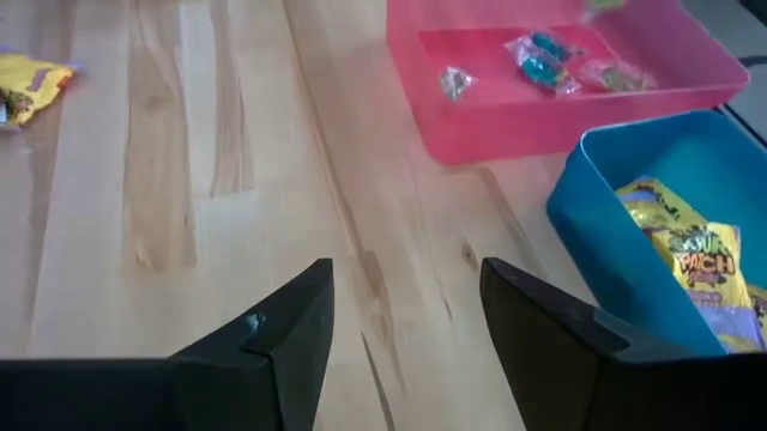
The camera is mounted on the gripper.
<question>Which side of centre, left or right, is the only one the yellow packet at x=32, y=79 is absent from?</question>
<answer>right</answer>
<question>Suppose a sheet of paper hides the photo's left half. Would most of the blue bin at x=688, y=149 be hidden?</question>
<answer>no</answer>
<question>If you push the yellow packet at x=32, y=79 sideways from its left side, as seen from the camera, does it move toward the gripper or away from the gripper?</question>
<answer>toward the gripper</answer>
